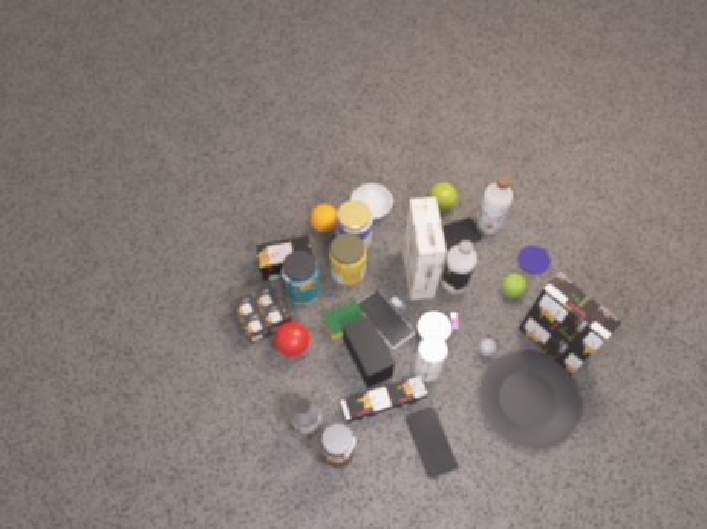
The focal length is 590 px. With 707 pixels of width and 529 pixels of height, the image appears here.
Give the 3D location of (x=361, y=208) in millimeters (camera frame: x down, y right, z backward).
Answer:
(-136, 21, -1471)

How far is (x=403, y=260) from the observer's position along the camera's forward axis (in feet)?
5.059

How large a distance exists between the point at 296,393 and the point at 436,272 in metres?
0.430

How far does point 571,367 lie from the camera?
1.365 meters

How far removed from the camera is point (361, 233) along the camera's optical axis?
1464 millimetres

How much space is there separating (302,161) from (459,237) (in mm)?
499

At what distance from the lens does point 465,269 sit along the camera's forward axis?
139.4 centimetres

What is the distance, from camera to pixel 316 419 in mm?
1234

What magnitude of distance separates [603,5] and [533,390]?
1.428m

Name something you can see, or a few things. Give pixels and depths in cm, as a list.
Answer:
- box [368, 352]: 131.7 cm
- plate [528, 399]: 134.9 cm
- jar [348, 259]: 140.9 cm

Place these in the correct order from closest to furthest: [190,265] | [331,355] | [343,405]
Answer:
[343,405] < [331,355] < [190,265]

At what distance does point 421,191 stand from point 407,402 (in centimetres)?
61.4

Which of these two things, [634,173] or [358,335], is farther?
[634,173]

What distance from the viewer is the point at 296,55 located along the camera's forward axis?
6.297 feet

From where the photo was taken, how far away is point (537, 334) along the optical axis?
1389 mm

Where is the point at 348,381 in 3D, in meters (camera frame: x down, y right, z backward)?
(0.274, -0.013, -1.374)

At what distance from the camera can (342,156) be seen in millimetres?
1715

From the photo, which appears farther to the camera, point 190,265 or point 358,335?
point 190,265
